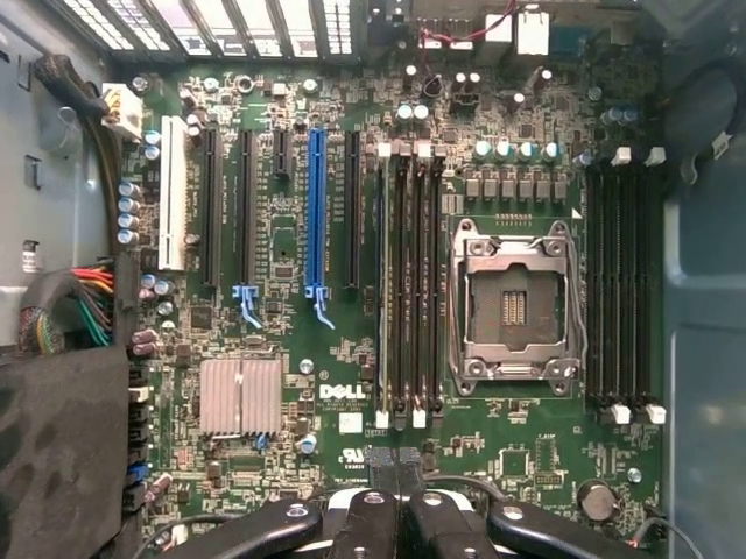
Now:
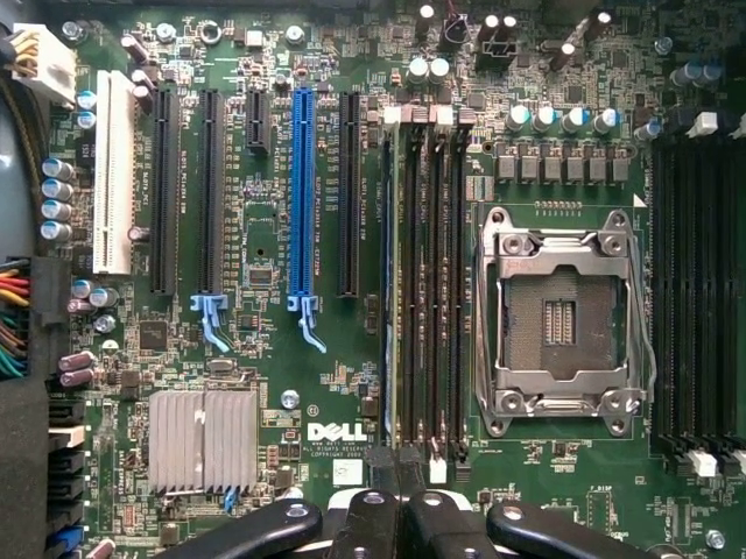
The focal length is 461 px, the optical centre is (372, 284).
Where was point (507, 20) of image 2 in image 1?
[473, 76]
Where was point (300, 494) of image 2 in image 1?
[314, 440]
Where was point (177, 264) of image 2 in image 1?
[220, 263]
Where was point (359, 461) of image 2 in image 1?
[359, 415]
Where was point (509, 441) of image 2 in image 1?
[476, 399]
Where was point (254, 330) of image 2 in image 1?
[279, 313]
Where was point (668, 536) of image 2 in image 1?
[598, 473]
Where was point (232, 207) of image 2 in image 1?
[262, 219]
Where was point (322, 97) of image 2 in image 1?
[331, 134]
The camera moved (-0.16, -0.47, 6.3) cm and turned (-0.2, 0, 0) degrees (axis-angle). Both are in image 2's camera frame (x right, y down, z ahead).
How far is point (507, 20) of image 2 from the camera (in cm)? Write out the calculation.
Same point in image 1: (473, 76)
Lens distortion: small
Without the rotation = (473, 76) rotated by (0.2, 0, 0) degrees = (473, 74)
Disparity in y = 74 - 20 = 54 px
Pixels from centre = 74 - 284 = -210 px
Depth = (focal length · move down - pixels from centre · move ahead) / disparity = (461 · (-0.47) - (-210) · 6.3) / 54 = (-216.67 - (-1323)) / 54 = 1106.33 / 54 = 20.5 cm
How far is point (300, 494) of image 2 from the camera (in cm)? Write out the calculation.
Same point in image 1: (314, 440)
Lens distortion: small
Without the rotation = (314, 440) rotated by (0.2, 0, 0) degrees = (314, 438)
Disparity in y = 438 - 494 = -56 px
Pixels from centre = 438 - 284 = 154 px
Depth = (focal length · move down - pixels from centre · move ahead) / disparity = (461 · (-0.47) - 154 · 6.3) / (-56) = (-216.67 - 970.2) / (-56) = -1186.87 / (-56) = 21.2 cm
